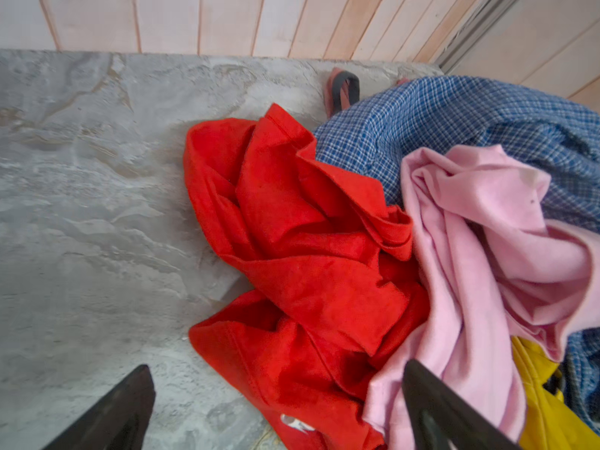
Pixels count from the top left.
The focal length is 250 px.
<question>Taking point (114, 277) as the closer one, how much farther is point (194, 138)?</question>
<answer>4.2 cm</answer>
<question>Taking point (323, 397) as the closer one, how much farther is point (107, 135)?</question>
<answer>4.4 cm</answer>
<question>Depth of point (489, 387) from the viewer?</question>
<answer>18.3 cm</answer>
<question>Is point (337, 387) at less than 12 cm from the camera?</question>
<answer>nope</answer>
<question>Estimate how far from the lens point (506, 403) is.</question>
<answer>20.0 cm</answer>
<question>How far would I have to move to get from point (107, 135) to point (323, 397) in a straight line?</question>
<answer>26.5 cm</answer>
